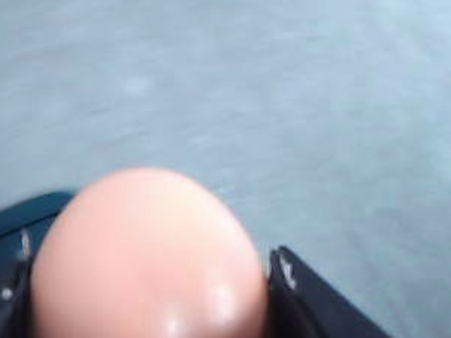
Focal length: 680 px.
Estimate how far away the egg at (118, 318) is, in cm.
10.8
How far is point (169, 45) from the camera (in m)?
0.513
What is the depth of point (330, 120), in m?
0.523
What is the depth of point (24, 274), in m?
0.115
